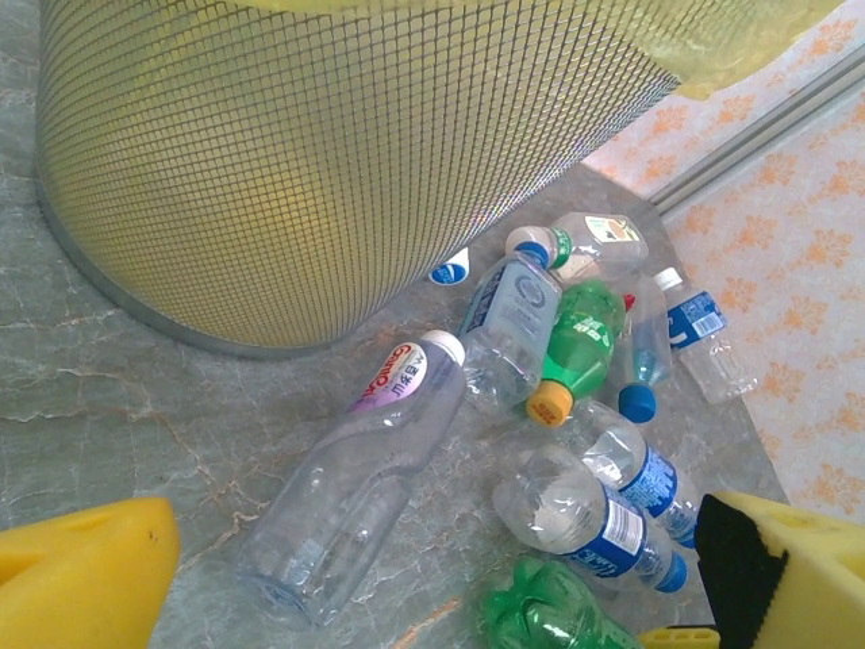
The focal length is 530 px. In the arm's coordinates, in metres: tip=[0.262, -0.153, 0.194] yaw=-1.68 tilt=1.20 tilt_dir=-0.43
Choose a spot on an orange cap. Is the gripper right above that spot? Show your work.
Orange cap: pixel (550, 403)
Going straight down, the gripper lands at: (152, 627)
Error right in the picture ~ 0.212 m
Error up in the picture ~ 0.149 m
Picture right, in the arm's axes = (cos(yaw), sin(yaw)) = (cos(-1.68), sin(-1.68)) = (-0.109, -0.994)
Picture up, in the arm's axes = (-sin(yaw), cos(yaw)) = (0.994, -0.109)
Move = error right * picture right + error up * picture up = 0.212 * (-0.109, -0.994) + 0.149 * (0.994, -0.109) = (0.125, -0.227) m
Target = tip + move = (0.262, -0.153) + (0.125, -0.227) = (0.387, -0.380) m
Distance to move = sqrt(0.125**2 + (-0.227)**2) = 0.259 m
Lined up (within 0.02 m)? 0.259 >= 0.02, so no
